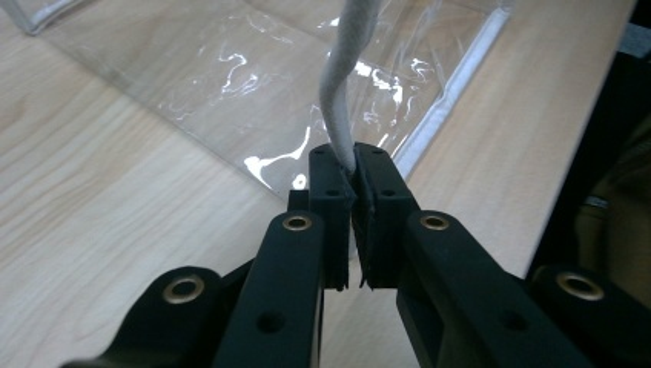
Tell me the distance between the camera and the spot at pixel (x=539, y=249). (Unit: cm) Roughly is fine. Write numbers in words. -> Sixteen centimetres.
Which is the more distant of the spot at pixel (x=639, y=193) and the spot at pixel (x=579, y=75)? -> The spot at pixel (x=579, y=75).
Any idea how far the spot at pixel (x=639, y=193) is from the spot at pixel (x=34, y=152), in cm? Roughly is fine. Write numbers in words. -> Thirty-one centimetres.
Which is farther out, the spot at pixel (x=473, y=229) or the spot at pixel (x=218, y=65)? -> The spot at pixel (x=218, y=65).
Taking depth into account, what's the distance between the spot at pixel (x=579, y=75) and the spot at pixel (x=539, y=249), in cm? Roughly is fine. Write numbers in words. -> Twelve centimetres.
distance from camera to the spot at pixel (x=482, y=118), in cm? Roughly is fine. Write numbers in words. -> Eighteen centimetres.
